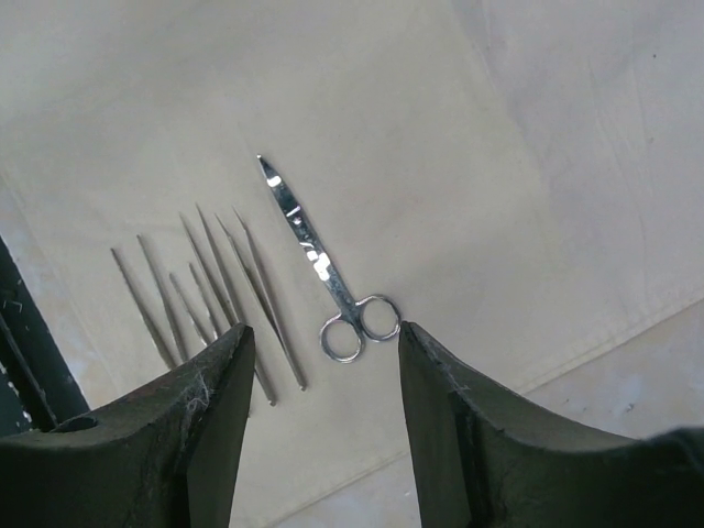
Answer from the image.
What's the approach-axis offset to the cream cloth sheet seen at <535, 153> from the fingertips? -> Close to 15.2 cm.
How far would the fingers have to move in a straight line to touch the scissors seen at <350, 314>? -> About 14.3 cm.
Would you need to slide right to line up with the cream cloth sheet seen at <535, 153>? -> yes
